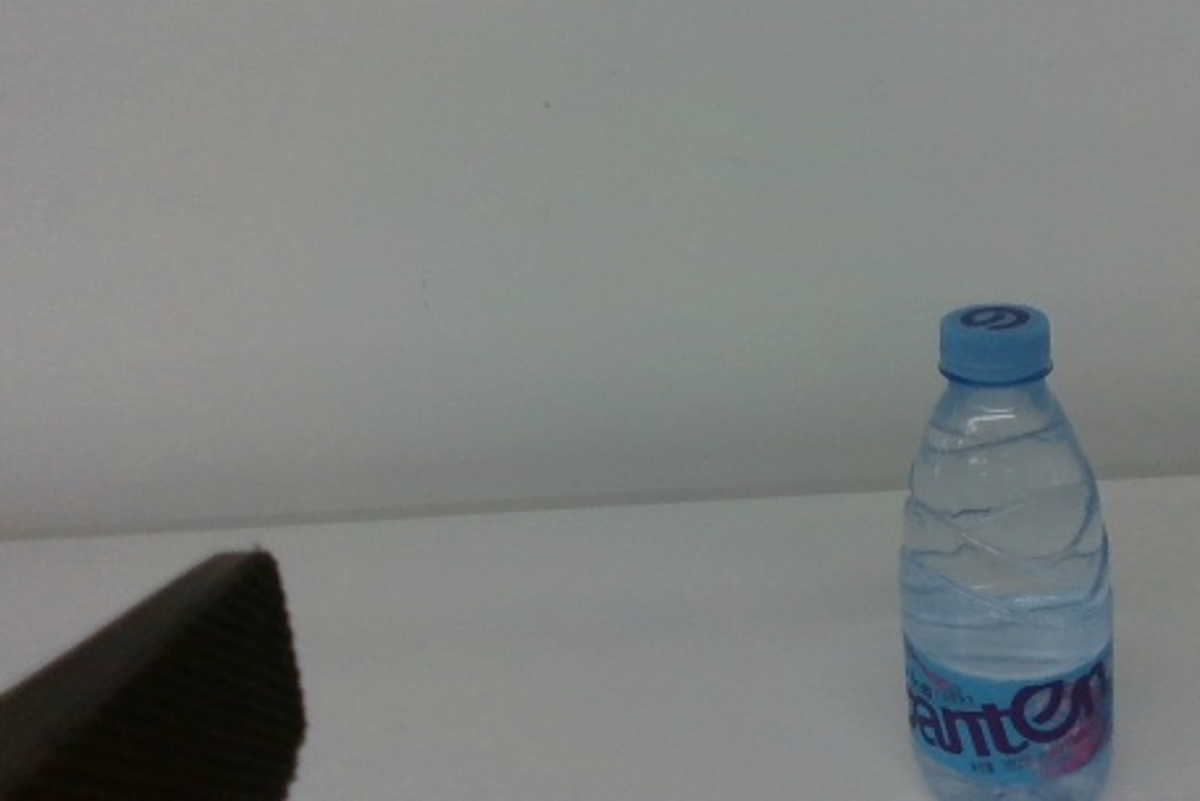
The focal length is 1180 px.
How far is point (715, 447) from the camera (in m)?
0.66
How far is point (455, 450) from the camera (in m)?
0.67
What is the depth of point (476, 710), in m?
0.46
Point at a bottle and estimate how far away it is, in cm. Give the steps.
Location: (1007, 589)
Endpoints: (901, 552), (1106, 552)
Size in pixels = 1106 − 901 = 205 px
Actual size ≈ 5.9 cm
Depth = focal length × actual size ÷ size in pixels = 1180 × 5.9 ÷ 205 = 34.0 cm
